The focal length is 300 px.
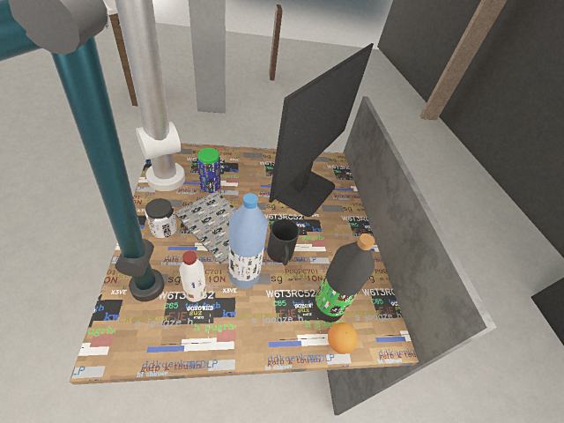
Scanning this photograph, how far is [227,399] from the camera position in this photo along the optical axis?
1.320 m

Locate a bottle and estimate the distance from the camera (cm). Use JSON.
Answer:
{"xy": [192, 277], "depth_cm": 68.1}

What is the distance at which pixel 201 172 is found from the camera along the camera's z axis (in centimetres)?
96.7

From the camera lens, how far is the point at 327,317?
2.511 feet

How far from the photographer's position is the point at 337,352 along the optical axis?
70.7cm

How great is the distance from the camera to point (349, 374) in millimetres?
1180

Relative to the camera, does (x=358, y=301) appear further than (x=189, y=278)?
Yes

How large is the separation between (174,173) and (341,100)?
1.981 feet

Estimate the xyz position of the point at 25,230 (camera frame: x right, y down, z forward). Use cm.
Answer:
(-151.6, 11.2, 174.2)

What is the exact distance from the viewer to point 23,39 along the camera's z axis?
0.305 metres

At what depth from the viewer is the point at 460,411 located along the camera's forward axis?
1.417 meters

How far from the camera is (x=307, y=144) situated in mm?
856

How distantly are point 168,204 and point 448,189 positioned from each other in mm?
2466

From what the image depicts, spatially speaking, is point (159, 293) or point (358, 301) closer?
point (159, 293)

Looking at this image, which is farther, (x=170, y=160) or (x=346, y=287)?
(x=170, y=160)

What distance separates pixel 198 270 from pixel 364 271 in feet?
1.219

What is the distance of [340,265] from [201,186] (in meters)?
0.601

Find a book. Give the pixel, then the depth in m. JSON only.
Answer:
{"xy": [210, 223], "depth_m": 0.935}

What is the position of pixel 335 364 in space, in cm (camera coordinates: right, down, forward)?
(12.9, 37.0, 71.5)
